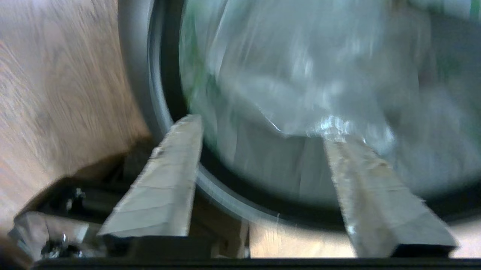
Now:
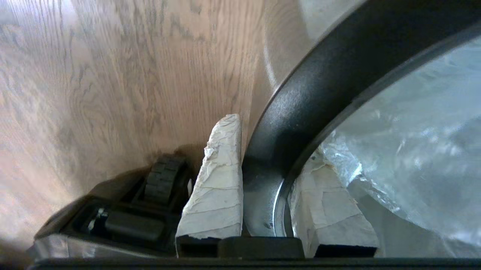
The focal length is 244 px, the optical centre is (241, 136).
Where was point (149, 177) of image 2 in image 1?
[128, 160]
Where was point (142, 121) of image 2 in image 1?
[121, 104]
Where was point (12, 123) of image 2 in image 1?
out of view
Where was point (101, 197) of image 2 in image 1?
[79, 178]
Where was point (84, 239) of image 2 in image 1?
[63, 217]
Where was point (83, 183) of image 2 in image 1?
[65, 168]
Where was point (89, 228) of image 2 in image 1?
[67, 207]
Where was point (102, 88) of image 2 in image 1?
[78, 71]
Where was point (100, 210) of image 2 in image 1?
[78, 190]
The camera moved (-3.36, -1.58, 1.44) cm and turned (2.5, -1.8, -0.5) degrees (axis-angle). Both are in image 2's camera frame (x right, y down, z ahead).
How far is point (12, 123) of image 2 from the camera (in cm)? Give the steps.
Same point in image 1: out of view, so can't triangulate
Depth by eye ≈ 63.2 cm
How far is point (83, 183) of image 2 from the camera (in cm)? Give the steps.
Same point in image 1: (65, 168)
Lens distortion: small
Without the rotation = (65, 168) rotated by (-2.5, 1.8, 0.5) degrees = (75, 177)
Shift in x = 75 − 83 = -8 px, too small to triangulate
Depth by eye ≈ 73.7 cm
